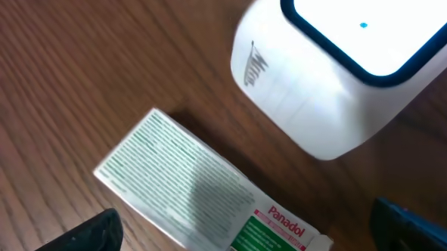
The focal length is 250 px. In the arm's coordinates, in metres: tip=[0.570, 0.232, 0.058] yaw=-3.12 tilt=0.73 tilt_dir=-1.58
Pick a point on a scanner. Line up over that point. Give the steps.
Scanner: pixel (344, 72)
Where the gripper would land: (237, 221)
Offset right in the image ≈ 0.044 m
Offset up in the image ≈ 0.063 m
Image right, in the arm's axes = (cos(yaw), sin(yaw)) = (cos(-3.12), sin(-3.12)) = (-1.000, -0.022)
Image up, in the arm's axes = (-sin(yaw), cos(yaw)) = (0.022, -1.000)
Move = offset right × image right + offset up × image up = 0.044 × (-1.000, -0.022) + 0.063 × (0.022, -1.000) = (-0.043, -0.064) m
Goal = tip + move = (0.570, 0.232) + (-0.043, -0.064) = (0.527, 0.168) m
Length of the move = √((-0.043)² + (-0.064)²) = 0.077 m
Lined up to begin with (within 0.02 m)? 0.077 ≥ 0.02, so no
